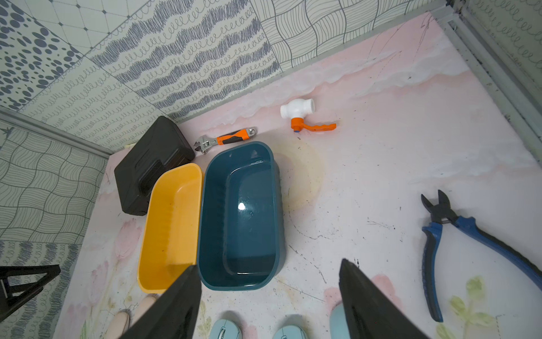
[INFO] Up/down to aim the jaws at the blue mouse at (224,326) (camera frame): Down.
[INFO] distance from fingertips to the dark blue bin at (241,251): 308 mm.
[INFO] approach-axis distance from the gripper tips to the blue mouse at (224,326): 115 mm.
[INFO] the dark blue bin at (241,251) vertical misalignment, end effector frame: 223 mm down.
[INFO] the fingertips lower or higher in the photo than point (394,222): Lower.
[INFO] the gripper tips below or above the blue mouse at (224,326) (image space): Above.
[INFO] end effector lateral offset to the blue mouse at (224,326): 76 mm to the left.
